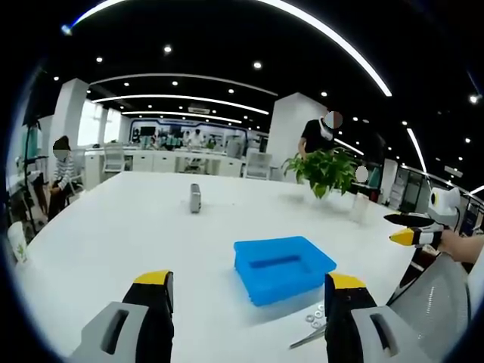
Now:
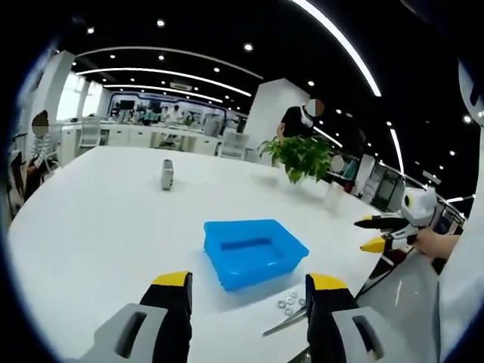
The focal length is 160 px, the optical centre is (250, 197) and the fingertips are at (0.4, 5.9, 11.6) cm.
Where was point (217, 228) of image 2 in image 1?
[247, 248]
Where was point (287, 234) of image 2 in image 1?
[315, 250]
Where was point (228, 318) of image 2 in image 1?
[256, 332]
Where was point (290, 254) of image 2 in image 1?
[318, 269]
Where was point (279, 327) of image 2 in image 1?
[306, 340]
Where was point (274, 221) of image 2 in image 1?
[302, 238]
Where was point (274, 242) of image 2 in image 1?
[302, 258]
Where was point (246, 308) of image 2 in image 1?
[275, 322]
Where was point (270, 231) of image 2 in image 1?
[298, 248]
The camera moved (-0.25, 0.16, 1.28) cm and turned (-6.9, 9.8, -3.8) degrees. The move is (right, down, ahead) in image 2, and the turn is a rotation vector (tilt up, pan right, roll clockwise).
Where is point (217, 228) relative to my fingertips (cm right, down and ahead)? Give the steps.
In image 1: (247, 248)
Lens distortion: small
Without the rotation = (247, 248) rotated by (6.9, -9.8, 3.8) degrees = (217, 227)
Disparity in y = 227 - 228 = -1 px, too small to triangulate
Depth by eye ~ 28.1 cm
Right of the camera ~ -6.0 cm
Down from the camera ~ 5.7 cm
From the fingertips = (right, down, depth) - fingertips = (-6.0, 5.7, 28.1) - (0.4, 5.9, 11.6) = (-6.4, -0.2, 16.5) cm
Would closing now pinch that exact spot? no
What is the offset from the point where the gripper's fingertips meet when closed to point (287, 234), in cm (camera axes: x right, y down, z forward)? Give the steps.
In image 1: (315, 250)
Lens distortion: small
Without the rotation = (315, 250) rotated by (6.9, -9.8, 3.8) degrees = (281, 230)
Disparity in x = 281 - 287 = -6 px, too small to triangulate
Depth by eye ~ 32.1 cm
Right of the camera ~ 7.7 cm
Down from the camera ~ 7.8 cm
From the fingertips = (right, down, depth) - fingertips = (7.7, 7.8, 32.1) - (0.4, 5.9, 11.6) = (7.3, 1.9, 20.5) cm
Would closing now pinch that exact spot? no
